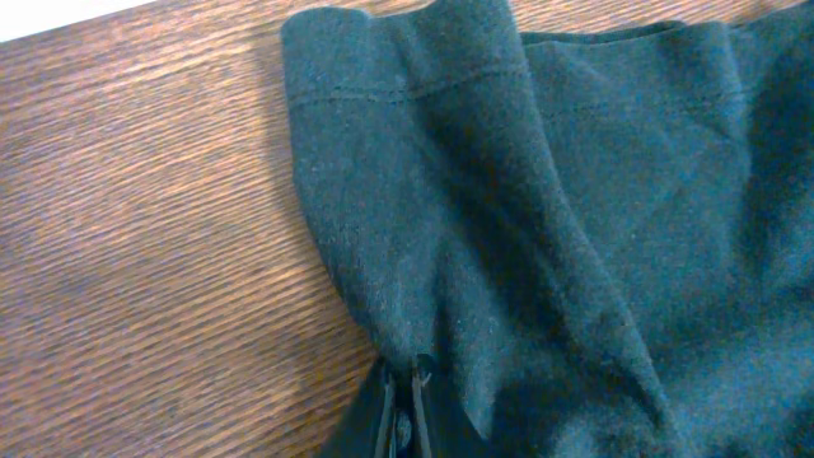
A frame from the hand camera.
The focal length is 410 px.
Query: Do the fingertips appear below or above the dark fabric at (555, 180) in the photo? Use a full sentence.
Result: The fingertips appear below the dark fabric at (555, 180) in the photo.
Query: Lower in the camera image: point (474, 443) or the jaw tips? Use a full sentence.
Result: Point (474, 443) is lower in the camera image.
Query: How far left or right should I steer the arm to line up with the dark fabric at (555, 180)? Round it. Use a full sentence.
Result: Measured left/right from the fingertips, the dark fabric at (555, 180) sits 0.04m to the right.
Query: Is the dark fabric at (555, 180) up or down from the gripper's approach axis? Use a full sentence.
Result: To aim directly at the dark fabric at (555, 180), the end effector must shift, in its own frame, up.
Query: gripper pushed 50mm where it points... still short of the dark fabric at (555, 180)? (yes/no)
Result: No.
